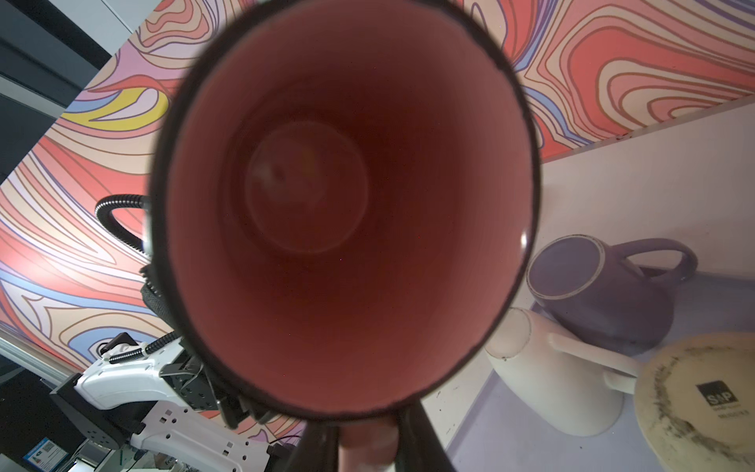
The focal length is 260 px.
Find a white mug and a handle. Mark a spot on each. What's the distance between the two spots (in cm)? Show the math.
White mug: pixel (551, 369), depth ≈ 21.5 cm
Handle: pixel (651, 244), depth ≈ 23.2 cm
Difference across the image ≈ 13.7 cm
Depth difference = 23.2 - 21.5 = 1.7 cm
Total distance = sqrt(difference across the image^2 + depth difference^2) = sqrt(13.7^2 + 1.7^2) = 13.8 cm
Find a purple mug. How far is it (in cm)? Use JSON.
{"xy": [612, 303], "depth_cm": 22.6}
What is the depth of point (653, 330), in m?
0.231
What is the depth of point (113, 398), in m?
0.322
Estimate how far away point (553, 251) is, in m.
0.281
